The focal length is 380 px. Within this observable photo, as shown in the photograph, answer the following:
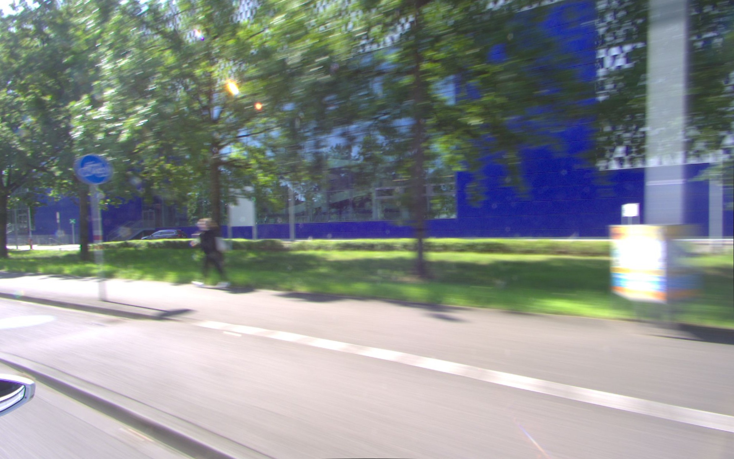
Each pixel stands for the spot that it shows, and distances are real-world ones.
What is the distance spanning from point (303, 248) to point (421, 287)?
14329 mm

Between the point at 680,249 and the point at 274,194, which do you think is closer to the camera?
the point at 680,249

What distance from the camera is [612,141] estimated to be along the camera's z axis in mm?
8287

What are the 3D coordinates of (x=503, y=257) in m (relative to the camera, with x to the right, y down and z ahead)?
(5.42, 0.80, 14.97)

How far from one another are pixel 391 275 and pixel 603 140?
6.49 metres

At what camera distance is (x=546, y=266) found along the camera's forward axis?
1208 centimetres

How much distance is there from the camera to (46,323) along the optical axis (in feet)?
21.3

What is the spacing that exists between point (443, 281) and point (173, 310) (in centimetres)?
623

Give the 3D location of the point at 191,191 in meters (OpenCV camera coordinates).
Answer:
(-10.95, -2.69, 23.31)

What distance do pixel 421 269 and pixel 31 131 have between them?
2226 centimetres

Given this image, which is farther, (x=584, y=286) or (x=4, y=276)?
(x=4, y=276)

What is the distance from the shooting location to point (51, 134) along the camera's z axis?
1842 centimetres

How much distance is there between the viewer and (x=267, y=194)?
738 inches

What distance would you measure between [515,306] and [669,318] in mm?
1884

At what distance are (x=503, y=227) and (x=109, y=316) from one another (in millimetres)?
27900

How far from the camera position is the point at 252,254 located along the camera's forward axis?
2043cm

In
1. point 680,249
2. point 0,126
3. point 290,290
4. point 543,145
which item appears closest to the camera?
point 680,249

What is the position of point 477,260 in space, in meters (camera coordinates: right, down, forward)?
(4.23, 0.89, 14.40)

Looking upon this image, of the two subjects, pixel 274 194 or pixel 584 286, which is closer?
pixel 584 286

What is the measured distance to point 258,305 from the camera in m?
6.82

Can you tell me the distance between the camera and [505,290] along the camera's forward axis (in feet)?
27.8

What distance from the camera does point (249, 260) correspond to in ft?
58.3

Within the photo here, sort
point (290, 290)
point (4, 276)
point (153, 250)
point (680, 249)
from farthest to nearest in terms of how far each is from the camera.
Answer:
point (153, 250) → point (4, 276) → point (290, 290) → point (680, 249)
